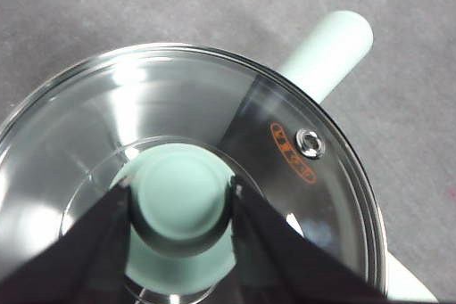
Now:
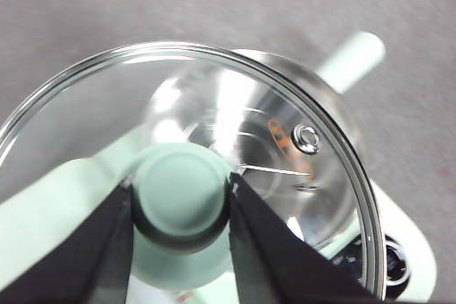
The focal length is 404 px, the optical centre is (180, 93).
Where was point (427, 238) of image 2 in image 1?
[439, 291]
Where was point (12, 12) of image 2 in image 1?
out of view
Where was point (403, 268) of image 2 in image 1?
out of view
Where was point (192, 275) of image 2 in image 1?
moved
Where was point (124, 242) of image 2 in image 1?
on the gripper
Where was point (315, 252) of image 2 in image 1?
on the gripper
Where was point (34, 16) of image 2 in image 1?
out of view
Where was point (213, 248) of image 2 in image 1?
moved
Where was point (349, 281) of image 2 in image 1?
on the gripper
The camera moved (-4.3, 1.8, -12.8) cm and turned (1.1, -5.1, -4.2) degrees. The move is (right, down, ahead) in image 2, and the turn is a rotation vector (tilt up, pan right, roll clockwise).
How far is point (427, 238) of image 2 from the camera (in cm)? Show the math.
Match in image 1: (439, 291)
Lens distortion: small
Without the rotation = (439, 291) rotated by (-1.1, 5.1, 4.2) degrees = (479, 335)
Parallax in y = 335 - 238 = 97 px
Pixels from centre = 335 - 93 = 242 px
Depth = (focal length * move down - pixels from centre * move ahead) / parallax = (404 * 1.8 - 242 * (-12.8)) / 97 = (727.2 - (-3097.6)) / 97 = 3824.8 / 97 = 39.4 cm
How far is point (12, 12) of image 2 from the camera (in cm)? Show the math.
Match in image 1: out of view, so can't triangulate
Depth ~ 50.7 cm
